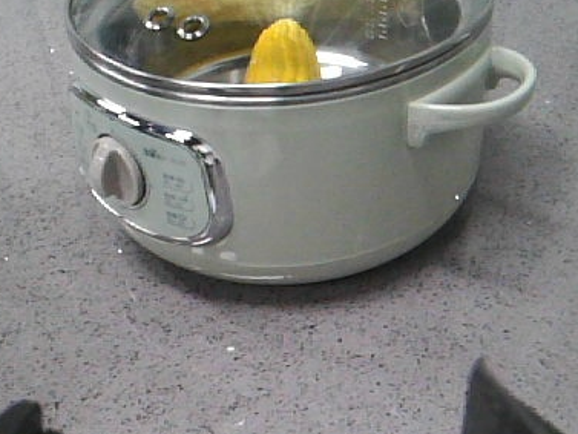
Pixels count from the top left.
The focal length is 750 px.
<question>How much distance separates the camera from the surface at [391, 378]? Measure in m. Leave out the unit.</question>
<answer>0.390</answer>
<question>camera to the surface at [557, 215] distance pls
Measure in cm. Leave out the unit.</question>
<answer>48.5</answer>
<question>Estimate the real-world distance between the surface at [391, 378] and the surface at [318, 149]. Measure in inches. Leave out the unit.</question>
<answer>4.9</answer>
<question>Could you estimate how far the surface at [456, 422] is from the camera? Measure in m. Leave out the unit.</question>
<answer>0.368</answer>
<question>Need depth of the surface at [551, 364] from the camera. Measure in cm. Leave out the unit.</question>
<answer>39.5</answer>
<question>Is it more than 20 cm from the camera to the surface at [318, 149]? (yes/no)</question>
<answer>Yes.</answer>
